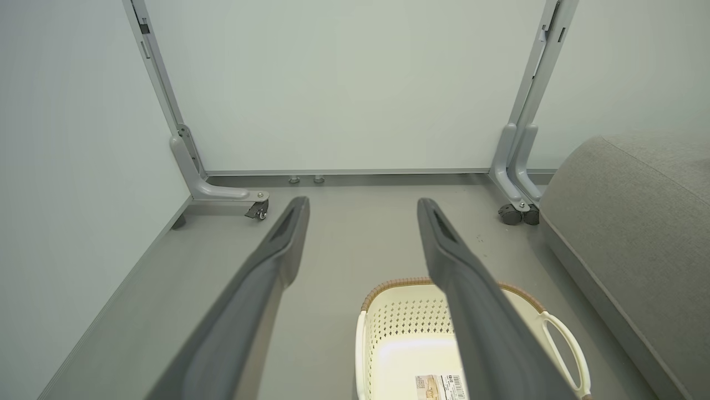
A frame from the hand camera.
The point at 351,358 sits 20 in from the camera.
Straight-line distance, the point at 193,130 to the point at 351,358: 29 in.
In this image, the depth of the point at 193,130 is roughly 31 in.
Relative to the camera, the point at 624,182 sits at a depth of 19 in.
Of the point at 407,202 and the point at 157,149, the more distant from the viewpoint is the point at 407,202.
